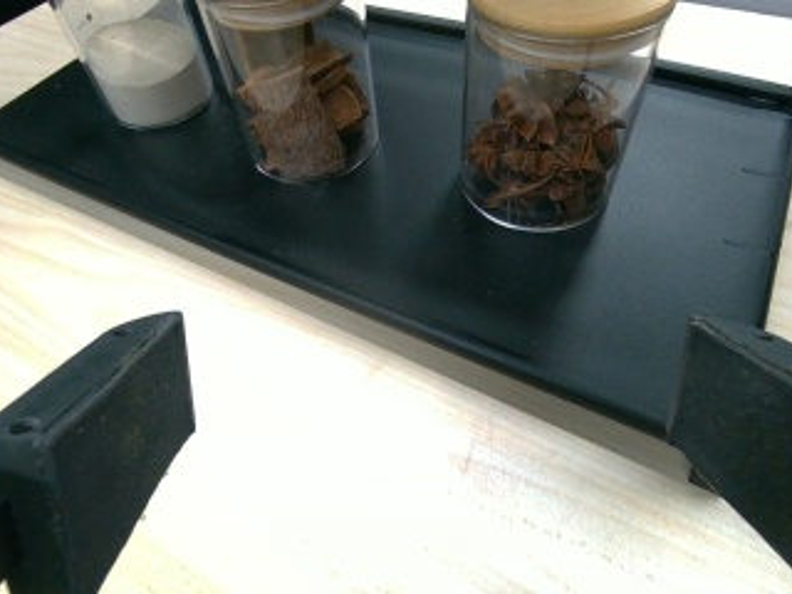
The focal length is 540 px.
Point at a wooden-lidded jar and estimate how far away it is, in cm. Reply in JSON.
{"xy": [558, 53], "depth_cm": 15.9}
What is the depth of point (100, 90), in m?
0.276
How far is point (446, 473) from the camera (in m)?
0.172
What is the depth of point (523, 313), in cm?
19.6
